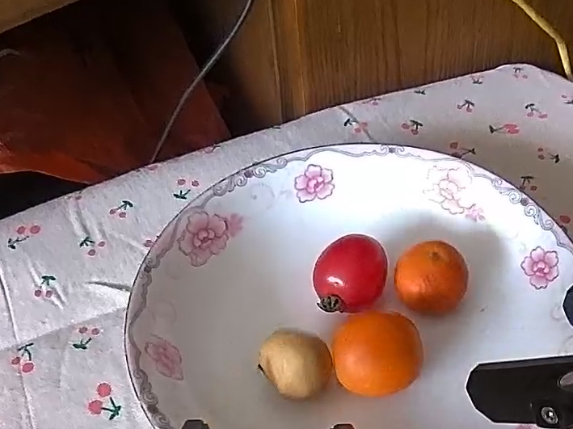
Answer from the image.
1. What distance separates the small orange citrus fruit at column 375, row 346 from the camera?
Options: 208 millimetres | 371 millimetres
208 millimetres
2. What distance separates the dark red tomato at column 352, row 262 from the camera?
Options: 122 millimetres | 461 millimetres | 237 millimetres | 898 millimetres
237 millimetres
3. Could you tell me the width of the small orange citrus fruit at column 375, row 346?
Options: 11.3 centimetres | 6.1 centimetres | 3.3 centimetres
3.3 centimetres
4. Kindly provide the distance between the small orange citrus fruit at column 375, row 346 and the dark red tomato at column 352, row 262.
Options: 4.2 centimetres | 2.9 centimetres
4.2 centimetres
